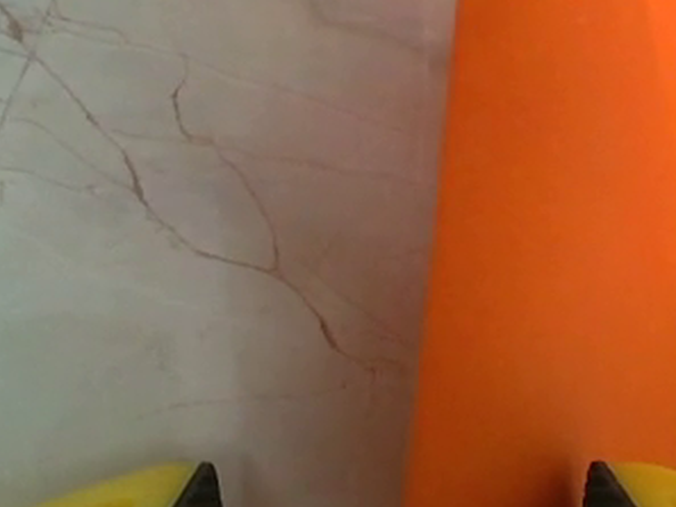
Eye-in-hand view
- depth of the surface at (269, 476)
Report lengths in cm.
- Measured from the camera, the surface at (269, 476) is 10.3 centimeters away.
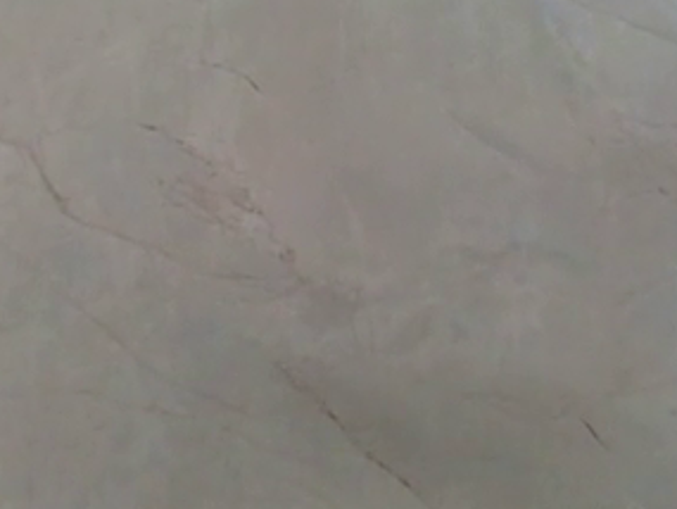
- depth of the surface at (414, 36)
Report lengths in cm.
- Measured from the camera, the surface at (414, 36) is 25.0 centimeters away.
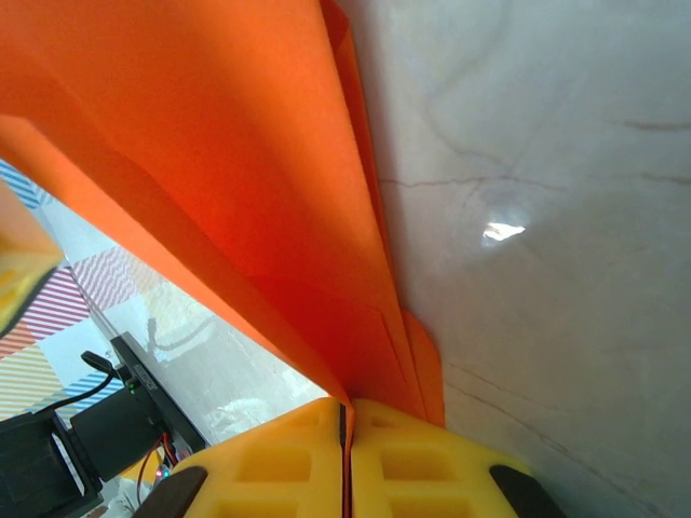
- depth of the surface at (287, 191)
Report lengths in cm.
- Measured from the camera, the surface at (287, 191) is 6.8 centimeters away.
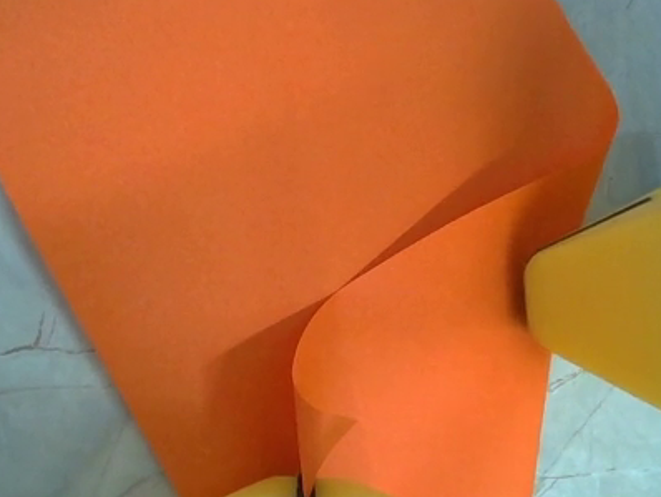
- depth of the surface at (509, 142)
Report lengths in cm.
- Measured from the camera, the surface at (509, 142) is 11.5 centimeters away.
